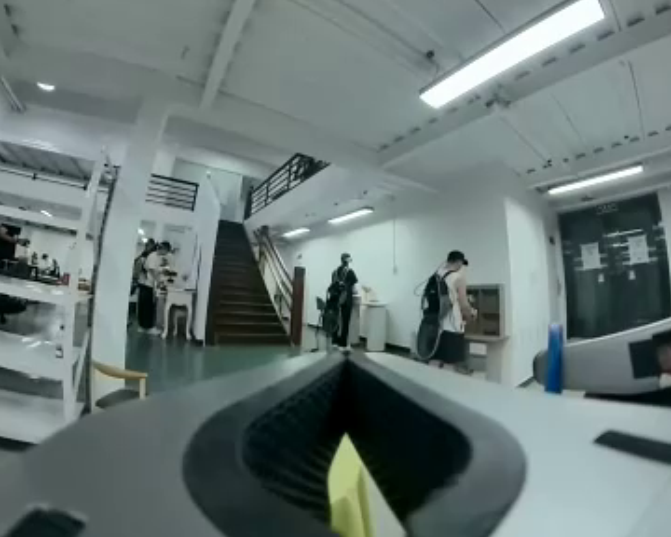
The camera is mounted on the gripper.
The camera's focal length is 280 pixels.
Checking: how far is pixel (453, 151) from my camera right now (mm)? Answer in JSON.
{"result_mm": 3015}
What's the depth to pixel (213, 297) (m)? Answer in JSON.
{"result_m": 3.878}
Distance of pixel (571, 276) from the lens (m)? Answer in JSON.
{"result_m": 4.340}
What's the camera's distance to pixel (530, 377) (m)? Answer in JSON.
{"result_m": 3.218}
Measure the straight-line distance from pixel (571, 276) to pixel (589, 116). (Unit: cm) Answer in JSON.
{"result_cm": 343.9}
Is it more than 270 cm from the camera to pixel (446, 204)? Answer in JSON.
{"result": true}
